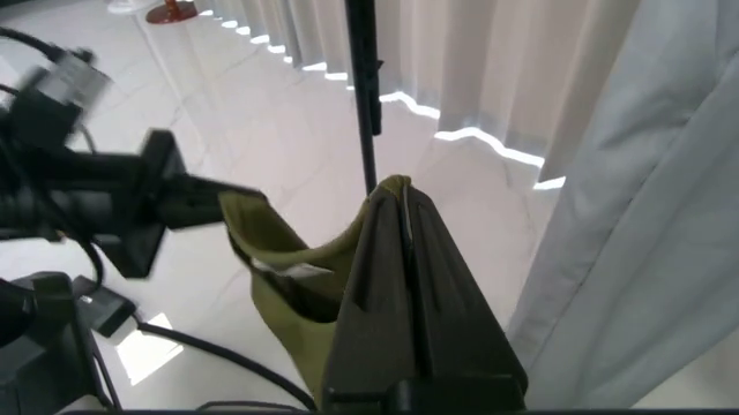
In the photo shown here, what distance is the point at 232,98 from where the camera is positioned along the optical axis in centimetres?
179.0

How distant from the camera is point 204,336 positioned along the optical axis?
0.940 meters

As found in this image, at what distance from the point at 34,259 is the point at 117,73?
1.396 metres

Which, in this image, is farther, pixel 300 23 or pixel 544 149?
pixel 300 23

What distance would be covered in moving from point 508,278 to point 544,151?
1.616ft

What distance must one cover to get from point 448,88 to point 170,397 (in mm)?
1206

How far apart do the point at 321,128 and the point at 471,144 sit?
60.0cm

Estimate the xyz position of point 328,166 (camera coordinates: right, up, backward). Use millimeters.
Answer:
(-133, 150, -1364)

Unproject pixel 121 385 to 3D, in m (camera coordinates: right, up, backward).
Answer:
(-0.571, -0.418, -0.873)

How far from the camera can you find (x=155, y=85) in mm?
1967

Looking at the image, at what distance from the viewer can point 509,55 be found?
45.29 inches

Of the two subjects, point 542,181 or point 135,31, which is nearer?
point 542,181

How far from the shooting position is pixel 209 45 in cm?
227.9

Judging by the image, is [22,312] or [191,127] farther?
[191,127]

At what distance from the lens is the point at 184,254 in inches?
44.78

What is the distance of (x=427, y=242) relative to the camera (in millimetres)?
101

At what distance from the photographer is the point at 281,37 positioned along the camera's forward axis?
2037 millimetres

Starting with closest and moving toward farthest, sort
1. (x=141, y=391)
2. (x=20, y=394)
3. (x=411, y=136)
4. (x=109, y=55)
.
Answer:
(x=20, y=394) < (x=141, y=391) < (x=411, y=136) < (x=109, y=55)

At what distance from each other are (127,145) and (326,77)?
3.070 feet

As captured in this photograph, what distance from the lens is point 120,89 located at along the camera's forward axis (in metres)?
1.977

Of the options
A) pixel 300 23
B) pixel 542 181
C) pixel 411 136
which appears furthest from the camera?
pixel 300 23

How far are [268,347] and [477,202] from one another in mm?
737

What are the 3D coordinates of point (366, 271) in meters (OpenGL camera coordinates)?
(0.000, -0.016, -0.094)
